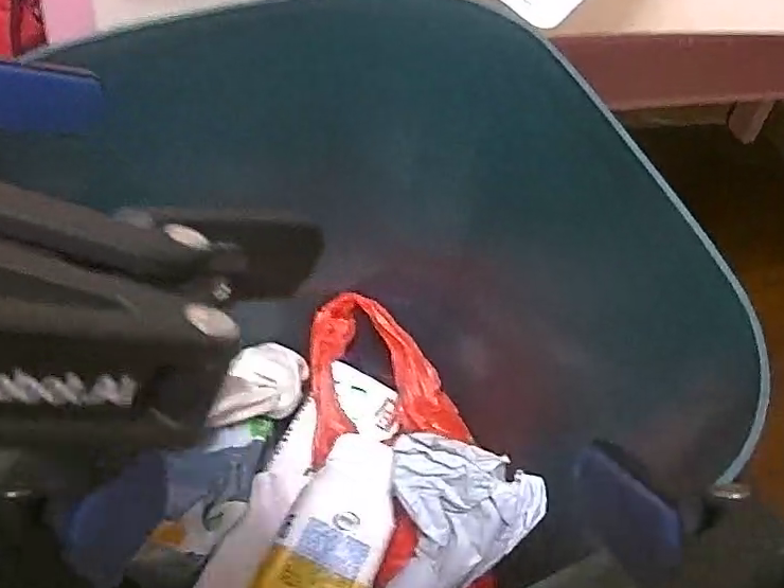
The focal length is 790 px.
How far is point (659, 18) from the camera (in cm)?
45.8
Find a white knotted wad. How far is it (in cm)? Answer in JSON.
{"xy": [268, 378], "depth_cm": 42.1}
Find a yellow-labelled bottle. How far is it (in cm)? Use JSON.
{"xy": [315, 573], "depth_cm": 33.9}
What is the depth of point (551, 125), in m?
0.288
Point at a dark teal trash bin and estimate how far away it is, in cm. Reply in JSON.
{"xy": [499, 137], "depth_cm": 31.4}
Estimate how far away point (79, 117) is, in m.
0.191
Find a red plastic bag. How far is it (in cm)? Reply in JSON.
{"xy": [431, 398], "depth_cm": 40.7}
